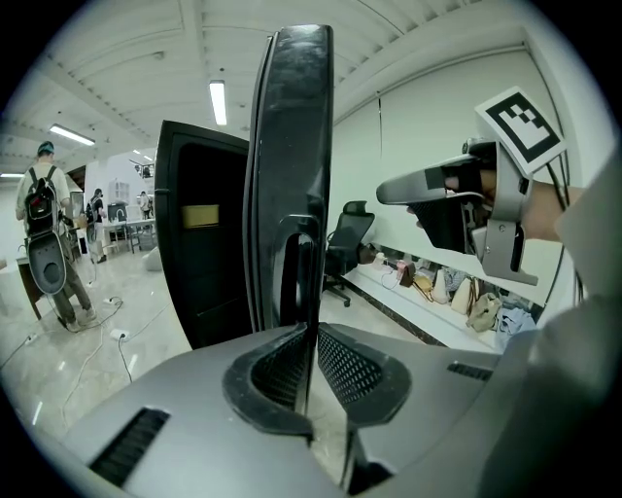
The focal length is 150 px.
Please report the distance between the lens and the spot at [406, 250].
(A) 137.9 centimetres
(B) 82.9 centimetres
(A)
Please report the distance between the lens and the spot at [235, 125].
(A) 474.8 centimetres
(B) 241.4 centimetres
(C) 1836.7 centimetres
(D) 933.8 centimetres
(B)
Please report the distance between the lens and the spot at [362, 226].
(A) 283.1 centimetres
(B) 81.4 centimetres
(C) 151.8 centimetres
(C)
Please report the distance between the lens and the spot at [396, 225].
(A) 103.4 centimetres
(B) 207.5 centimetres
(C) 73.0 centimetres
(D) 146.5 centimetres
(D)
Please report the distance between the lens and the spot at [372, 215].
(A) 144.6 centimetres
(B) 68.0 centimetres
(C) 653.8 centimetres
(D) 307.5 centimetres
(A)
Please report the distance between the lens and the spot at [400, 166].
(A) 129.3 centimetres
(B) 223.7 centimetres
(A)
